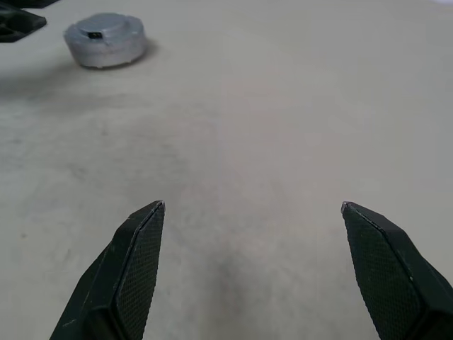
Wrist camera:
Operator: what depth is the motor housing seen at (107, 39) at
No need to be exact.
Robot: Looks like 30 centimetres.
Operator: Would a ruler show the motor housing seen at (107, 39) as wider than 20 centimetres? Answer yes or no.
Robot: no
